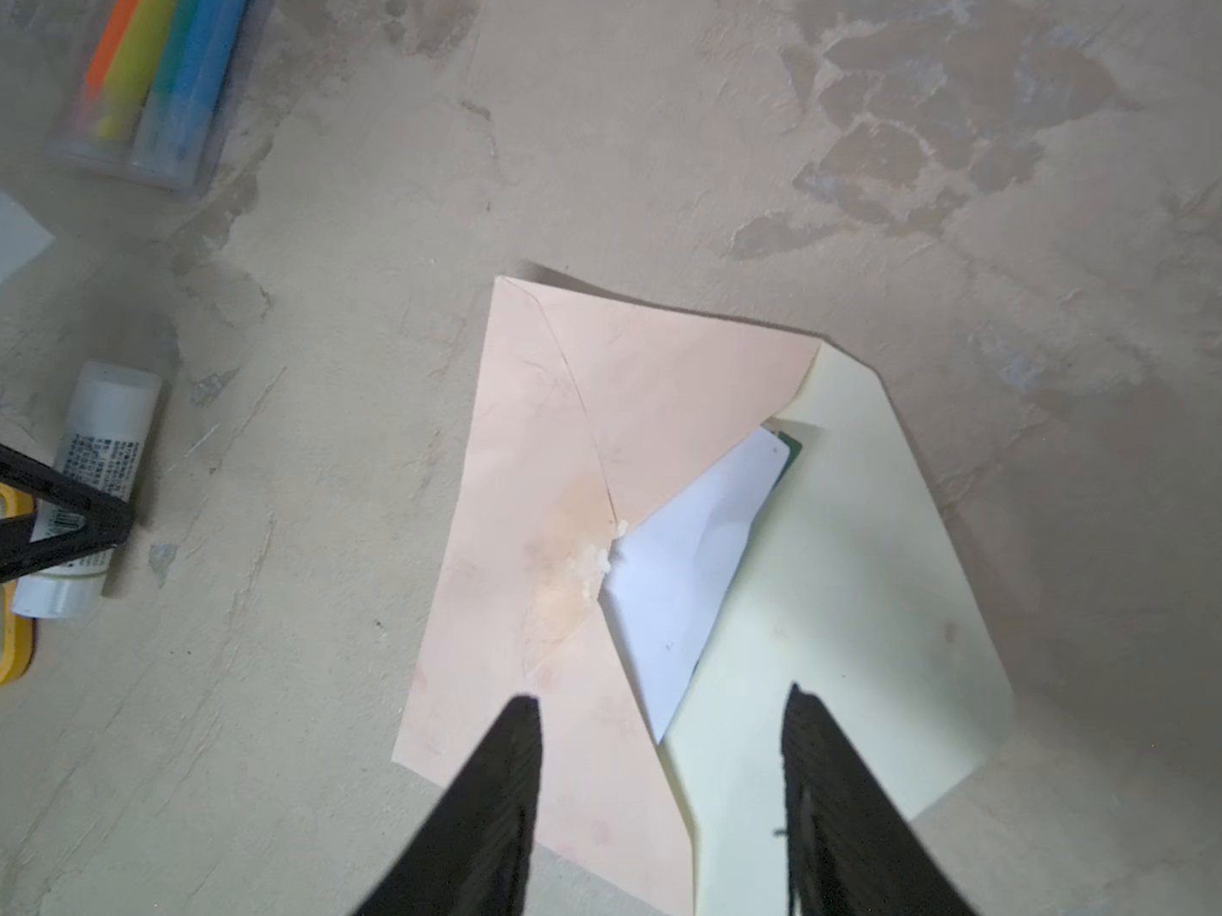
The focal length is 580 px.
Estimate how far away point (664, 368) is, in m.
0.189
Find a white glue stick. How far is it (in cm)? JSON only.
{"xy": [92, 471], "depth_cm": 24.2}
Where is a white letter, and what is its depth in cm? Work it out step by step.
Location: (686, 558)
Opposite edges: (615, 542), (726, 592)
Size in pixels = √((726 - 615)² + (592 - 542)²) = 122 px
Actual size ≈ 3.8 cm
Distance from the camera = focal length · actual size / size in pixels = 580 · 3.8 / 122 = 18.1 cm
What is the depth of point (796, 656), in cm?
16.7
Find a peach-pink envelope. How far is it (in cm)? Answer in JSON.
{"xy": [562, 434], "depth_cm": 19.6}
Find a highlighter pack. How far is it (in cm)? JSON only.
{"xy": [162, 44], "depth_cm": 27.4}
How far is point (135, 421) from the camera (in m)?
0.251
